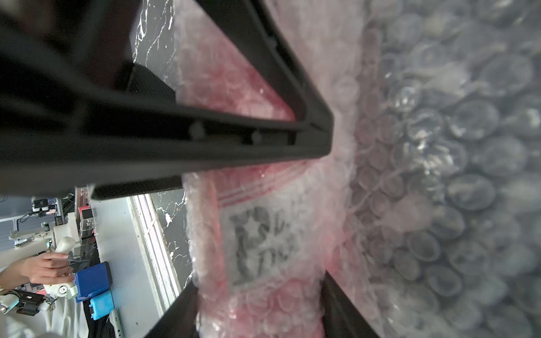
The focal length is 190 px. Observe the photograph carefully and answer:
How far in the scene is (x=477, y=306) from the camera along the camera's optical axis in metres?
0.067

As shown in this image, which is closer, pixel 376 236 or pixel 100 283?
pixel 376 236

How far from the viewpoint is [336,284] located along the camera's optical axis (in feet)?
0.267

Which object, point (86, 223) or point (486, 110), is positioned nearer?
point (486, 110)

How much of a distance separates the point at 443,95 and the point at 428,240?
5.1cm

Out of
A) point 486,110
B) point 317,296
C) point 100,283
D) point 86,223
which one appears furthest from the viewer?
point 86,223

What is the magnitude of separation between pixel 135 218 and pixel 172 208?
5.41 inches

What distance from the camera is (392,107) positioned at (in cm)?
7.6

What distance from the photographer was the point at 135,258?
0.337 m

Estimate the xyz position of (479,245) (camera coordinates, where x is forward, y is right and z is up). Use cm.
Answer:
(6.5, 7.5, -2.4)

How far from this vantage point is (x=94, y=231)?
628 millimetres

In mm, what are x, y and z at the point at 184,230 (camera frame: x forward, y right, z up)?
(207, -85, -60)

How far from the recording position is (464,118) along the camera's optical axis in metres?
0.064

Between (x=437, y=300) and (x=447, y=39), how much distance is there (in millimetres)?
90

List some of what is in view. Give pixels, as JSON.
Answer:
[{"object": "film", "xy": [263, 243]}]

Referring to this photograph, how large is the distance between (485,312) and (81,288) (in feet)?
2.309

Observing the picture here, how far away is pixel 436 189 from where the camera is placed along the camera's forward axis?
0.071 m

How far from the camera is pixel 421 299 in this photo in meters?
0.077
